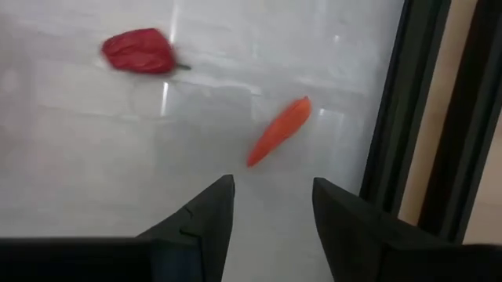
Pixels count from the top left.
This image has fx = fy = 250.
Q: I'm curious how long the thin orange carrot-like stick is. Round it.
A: about 2 inches
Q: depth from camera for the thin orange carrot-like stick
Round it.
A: about 6 inches
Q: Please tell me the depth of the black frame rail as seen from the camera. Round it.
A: about 7 inches
